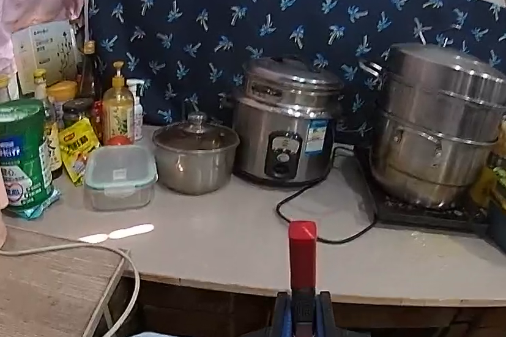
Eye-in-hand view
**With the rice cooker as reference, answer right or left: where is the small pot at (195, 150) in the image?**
left

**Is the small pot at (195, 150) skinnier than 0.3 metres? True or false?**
true

